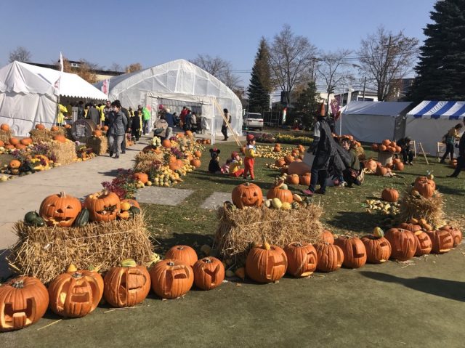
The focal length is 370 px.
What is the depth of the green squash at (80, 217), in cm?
384.4
